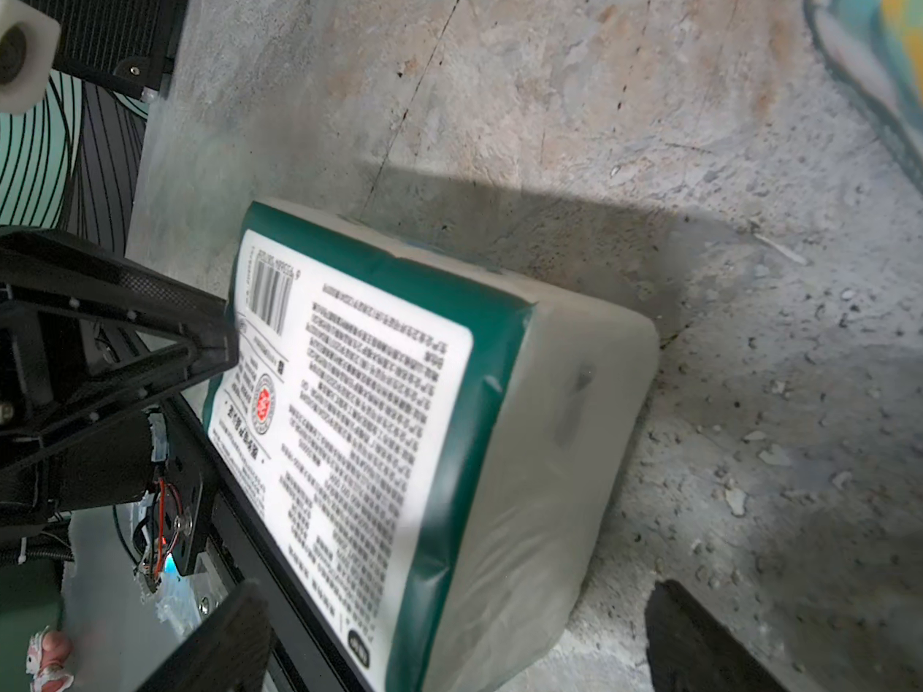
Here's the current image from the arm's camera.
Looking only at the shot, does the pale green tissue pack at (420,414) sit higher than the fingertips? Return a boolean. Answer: True.
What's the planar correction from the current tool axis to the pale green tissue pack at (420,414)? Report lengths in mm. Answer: Go 6 mm to the left and 27 mm up.
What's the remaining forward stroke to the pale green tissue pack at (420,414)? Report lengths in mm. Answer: That'd be 22 mm.
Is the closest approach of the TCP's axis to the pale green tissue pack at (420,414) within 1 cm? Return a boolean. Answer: false
